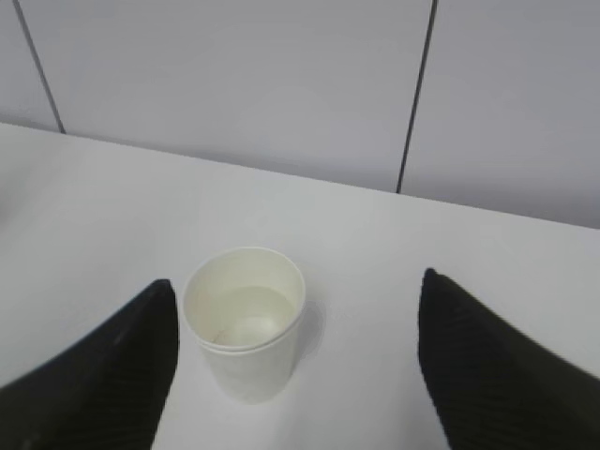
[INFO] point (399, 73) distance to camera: 41.2 cm
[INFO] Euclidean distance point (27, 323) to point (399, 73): 37.0 cm
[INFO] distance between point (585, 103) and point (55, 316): 46.6 cm
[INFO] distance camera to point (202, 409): 30.9 cm
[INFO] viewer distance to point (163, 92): 49.5 cm
